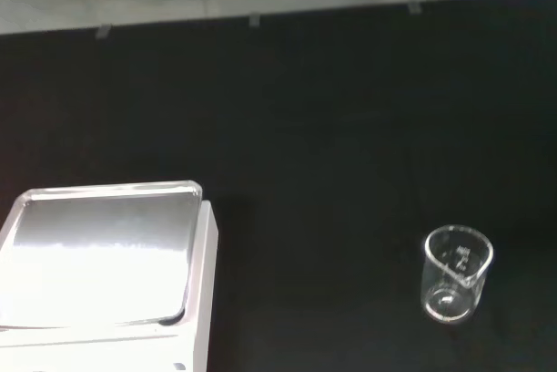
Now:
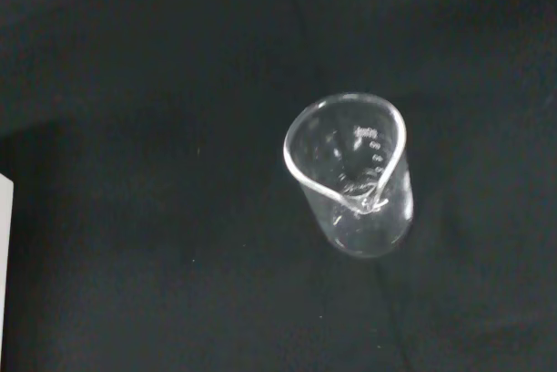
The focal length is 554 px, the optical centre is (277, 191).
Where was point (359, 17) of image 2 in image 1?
[449, 186]
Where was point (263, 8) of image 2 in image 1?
[387, 165]
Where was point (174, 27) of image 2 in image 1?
[327, 161]
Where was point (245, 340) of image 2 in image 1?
[366, 351]
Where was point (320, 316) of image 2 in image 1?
[415, 348]
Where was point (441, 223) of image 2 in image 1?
[492, 314]
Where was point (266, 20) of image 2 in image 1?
[389, 172]
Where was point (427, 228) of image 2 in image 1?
[483, 314]
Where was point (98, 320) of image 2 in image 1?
[270, 320]
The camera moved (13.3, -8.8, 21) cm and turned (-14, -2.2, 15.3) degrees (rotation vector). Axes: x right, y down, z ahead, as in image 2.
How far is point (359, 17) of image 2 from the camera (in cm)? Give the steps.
Match in image 1: (449, 186)
Lens distortion: small
With the camera's turn undone = (449, 186) rotated by (14, 2.2, -15.3) degrees = (454, -4)
Shift in x = 454 - 359 = 95 px
Pixels from centre = 454 - 277 = 177 px
Depth = (focal length * move right - pixels from centre * move ahead) / shift = (554 * 13.3 - 177 * 21) / 95 = (7368.2 - 3717) / 95 = 3651.2 / 95 = 38.4 cm
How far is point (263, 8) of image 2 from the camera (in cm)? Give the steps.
Match in image 1: (387, 165)
Lens distortion: small
With the camera's turn undone = (387, 165) rotated by (14, 2.2, -15.3) degrees = (385, -8)
Shift in x = 385 - 263 = 122 px
Pixels from centre = 385 - 277 = 108 px
Depth = (focal length * move right - pixels from centre * move ahead) / shift = (554 * 13.3 - 108 * 21) / 122 = (7368.2 - 2268) / 122 = 5100.2 / 122 = 41.8 cm
